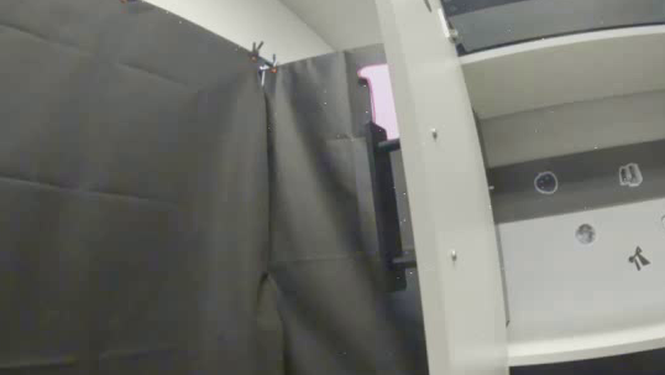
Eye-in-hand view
Q1. Verify: the shoe cabinet seen at 627,186 has smaller depth from the camera than pixel 240,267. Reply YES or NO.
A1. YES

Q2. If I drew a straight line from pixel 240,267 to pixel 132,144, how long would it be?
A2. Looks like 48.8 cm.

Q3. How much distance lies between pixel 242,250 and the shoe cabinet seen at 627,186, point to point?
A3. Just about 98.3 cm.

